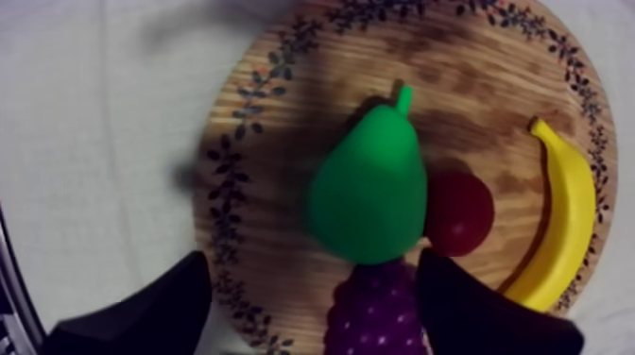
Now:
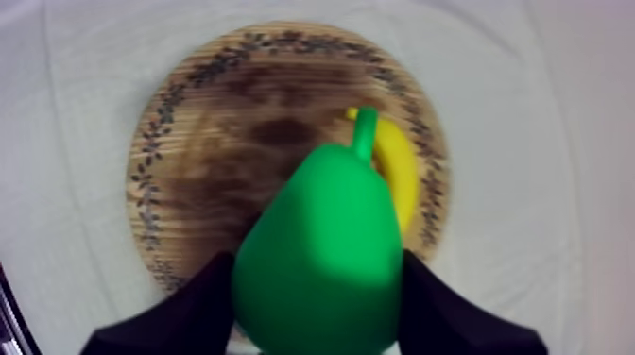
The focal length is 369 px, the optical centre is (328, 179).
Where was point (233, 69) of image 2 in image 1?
[400, 20]
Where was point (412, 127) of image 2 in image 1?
[593, 165]
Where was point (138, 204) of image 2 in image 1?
[211, 195]
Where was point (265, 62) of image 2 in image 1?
[446, 23]
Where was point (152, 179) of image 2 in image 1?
[240, 162]
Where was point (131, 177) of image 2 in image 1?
[208, 151]
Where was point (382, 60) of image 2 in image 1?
[584, 68]
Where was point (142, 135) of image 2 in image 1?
[236, 90]
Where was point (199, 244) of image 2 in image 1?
[294, 265]
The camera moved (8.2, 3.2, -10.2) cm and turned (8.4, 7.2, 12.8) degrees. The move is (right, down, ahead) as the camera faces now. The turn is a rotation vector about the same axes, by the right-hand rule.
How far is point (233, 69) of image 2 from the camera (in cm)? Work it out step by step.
Match in image 1: (400, 20)
Lens distortion: too large to triangulate
Depth by eye ≈ 30.9 cm
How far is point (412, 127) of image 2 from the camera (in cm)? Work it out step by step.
Match in image 1: (593, 165)
Lens distortion: too large to triangulate
Depth by eye ≈ 34.7 cm
